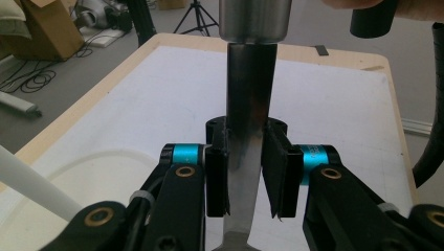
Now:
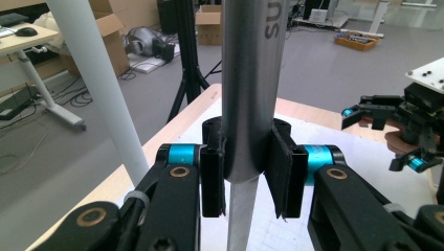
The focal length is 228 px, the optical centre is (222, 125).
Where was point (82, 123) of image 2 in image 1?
[35, 109]
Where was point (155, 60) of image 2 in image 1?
[112, 31]
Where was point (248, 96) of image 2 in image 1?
moved
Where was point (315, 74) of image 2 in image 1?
hidden
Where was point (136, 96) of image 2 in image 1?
[95, 73]
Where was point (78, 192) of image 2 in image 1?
hidden
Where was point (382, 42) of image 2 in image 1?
out of view
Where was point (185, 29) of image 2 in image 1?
out of view
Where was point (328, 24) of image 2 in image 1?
out of view
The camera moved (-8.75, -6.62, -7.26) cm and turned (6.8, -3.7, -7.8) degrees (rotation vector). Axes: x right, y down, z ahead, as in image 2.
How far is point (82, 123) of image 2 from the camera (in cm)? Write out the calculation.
Same point in image 1: (35, 109)
Lens distortion: small
With the camera's turn undone = (35, 109) rotated by (-6.8, 3.7, 7.8) degrees = (61, 113)
Disparity in x = 61 - 82 = -21 px
Pixels from centre = 61 - 222 = -161 px
Depth = (focal length * move right - pixels from centre * move ahead) / disparity = (228 * (-8.75) - (-161) * (-7.26)) / (-21) = (-1995 - 1168.86) / (-21) = -3163.86 / (-21) = 150.7 cm
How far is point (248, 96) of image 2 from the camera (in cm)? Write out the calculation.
Same point in image 1: it moved, so can't triangulate
Estimated depth ≈ 7.7 cm
